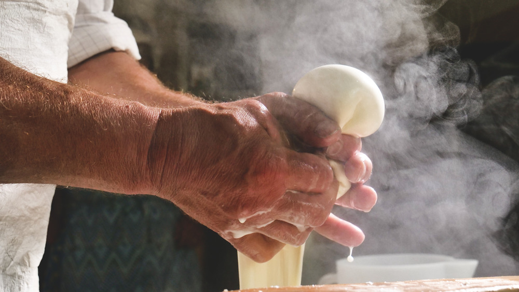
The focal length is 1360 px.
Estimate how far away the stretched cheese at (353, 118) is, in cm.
100.4
